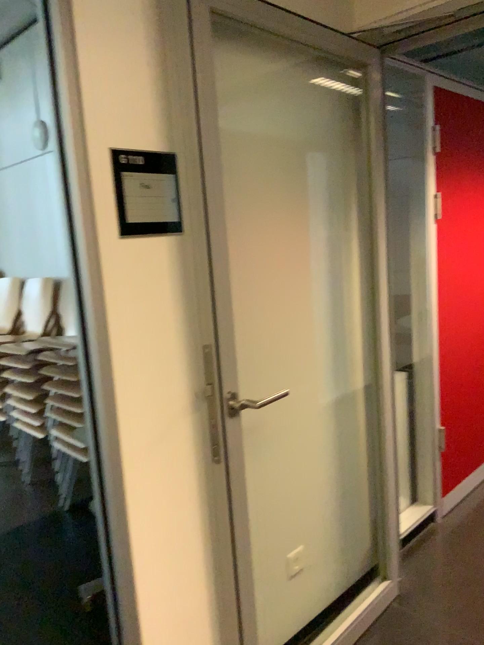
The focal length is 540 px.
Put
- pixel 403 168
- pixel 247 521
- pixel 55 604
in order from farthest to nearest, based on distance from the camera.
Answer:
pixel 403 168
pixel 55 604
pixel 247 521

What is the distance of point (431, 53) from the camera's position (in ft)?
7.93

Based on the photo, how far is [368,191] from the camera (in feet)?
6.37

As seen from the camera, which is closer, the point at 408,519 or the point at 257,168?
the point at 257,168

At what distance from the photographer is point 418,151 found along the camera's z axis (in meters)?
2.51

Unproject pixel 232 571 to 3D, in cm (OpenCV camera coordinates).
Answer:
(-2, 70, 147)

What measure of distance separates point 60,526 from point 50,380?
2.62 ft

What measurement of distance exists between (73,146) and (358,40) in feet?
3.87

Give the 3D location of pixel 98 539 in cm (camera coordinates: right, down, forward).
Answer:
(-38, 60, 145)

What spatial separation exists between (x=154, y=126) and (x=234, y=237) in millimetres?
413

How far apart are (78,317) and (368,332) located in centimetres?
121

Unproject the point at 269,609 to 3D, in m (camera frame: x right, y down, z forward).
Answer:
(0.10, 1.01, 1.84)

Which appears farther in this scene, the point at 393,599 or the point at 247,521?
the point at 393,599

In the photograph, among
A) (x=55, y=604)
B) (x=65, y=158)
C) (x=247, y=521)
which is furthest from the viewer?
(x=55, y=604)

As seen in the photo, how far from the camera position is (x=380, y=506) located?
2.32 metres

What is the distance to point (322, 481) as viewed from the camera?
2031 millimetres

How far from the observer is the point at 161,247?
143 cm

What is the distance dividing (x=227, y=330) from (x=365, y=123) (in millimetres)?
939

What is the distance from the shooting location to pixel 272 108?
5.66 ft

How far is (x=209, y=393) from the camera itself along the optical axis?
1.39 m

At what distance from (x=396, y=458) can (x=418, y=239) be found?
107 centimetres

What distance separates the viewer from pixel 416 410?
8.83 feet
